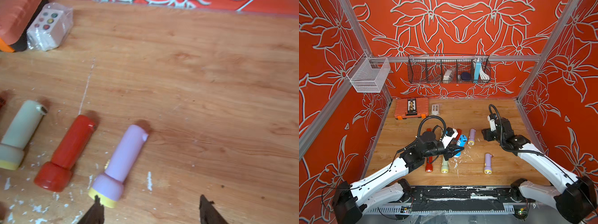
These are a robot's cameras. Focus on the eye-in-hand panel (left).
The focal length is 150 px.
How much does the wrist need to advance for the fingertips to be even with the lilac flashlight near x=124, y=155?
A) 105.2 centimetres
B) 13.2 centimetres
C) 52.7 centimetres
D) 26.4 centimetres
B

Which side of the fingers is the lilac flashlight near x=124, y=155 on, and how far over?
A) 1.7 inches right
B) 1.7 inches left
B

